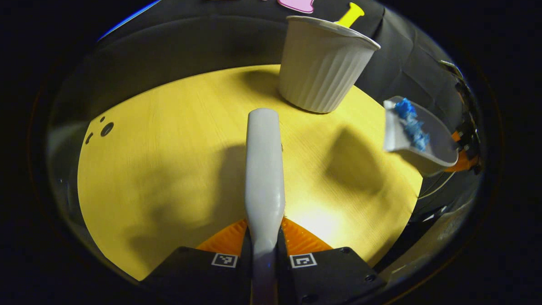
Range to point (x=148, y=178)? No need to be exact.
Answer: Roughly 16 centimeters.
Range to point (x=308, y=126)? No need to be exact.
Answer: Roughly 29 centimeters.
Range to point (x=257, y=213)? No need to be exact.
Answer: Roughly 10 centimeters.
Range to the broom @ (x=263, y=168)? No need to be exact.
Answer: Roughly 12 centimeters.
